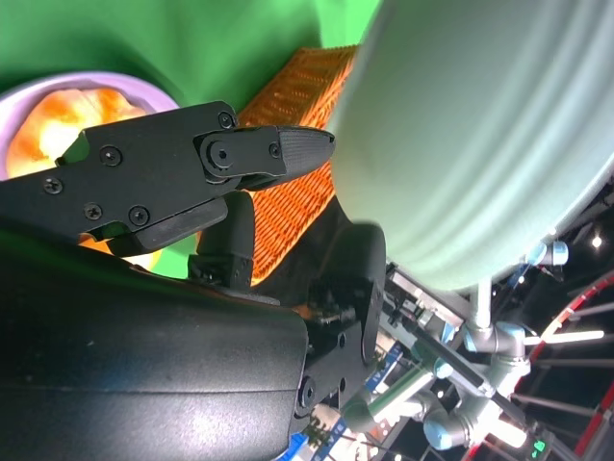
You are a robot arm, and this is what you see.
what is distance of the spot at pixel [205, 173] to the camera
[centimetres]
9 centimetres.

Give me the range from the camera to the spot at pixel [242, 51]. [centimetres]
37 centimetres.

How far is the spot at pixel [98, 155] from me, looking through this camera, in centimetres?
7 centimetres.

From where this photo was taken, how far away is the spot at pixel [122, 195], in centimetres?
7 centimetres.

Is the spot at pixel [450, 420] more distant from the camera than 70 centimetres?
Yes.

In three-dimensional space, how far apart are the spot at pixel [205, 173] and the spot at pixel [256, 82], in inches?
14 inches.

